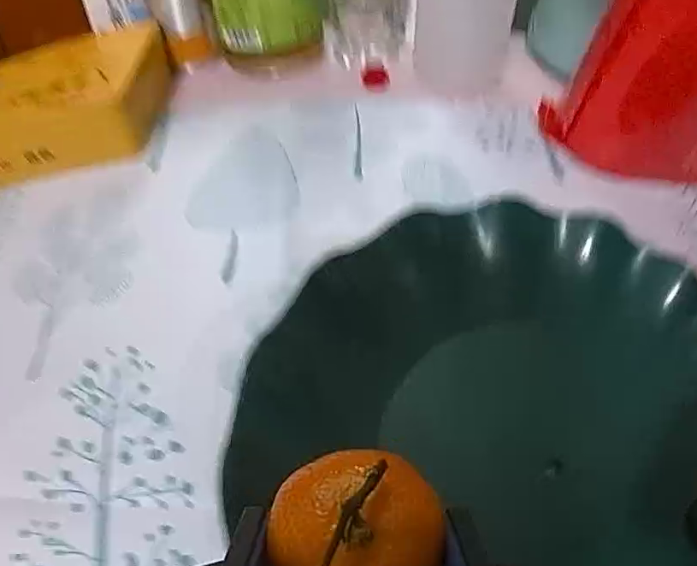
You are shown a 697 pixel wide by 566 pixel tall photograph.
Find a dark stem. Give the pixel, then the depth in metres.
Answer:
(355, 504), 0.095 metres

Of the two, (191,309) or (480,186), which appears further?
(480,186)

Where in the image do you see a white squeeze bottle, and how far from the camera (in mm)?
[467, 9], 288 mm

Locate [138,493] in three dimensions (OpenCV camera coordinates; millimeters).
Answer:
(-83, 79, 182)

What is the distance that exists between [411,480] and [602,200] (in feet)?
0.769

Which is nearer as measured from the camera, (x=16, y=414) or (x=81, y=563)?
(x=81, y=563)

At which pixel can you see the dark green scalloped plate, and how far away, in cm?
(522, 343), 21.3 cm

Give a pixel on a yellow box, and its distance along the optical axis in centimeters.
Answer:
(44, 112), 26.3 centimeters

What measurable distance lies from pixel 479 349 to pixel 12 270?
0.247m

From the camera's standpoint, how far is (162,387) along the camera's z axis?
20.9 centimetres

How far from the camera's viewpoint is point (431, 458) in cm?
18.4

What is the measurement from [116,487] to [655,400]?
0.229 metres

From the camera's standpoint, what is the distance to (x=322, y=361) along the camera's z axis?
0.645 feet

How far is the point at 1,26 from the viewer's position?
377mm

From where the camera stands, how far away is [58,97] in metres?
0.268

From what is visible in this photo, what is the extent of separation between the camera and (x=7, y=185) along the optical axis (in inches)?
11.58

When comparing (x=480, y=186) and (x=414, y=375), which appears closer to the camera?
(x=414, y=375)

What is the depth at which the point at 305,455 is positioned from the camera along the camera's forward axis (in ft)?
0.585

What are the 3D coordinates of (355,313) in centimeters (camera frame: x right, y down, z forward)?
(0.3, 1.2, 20.8)

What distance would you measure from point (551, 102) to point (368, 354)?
0.231 metres

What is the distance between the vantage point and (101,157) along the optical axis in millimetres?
292
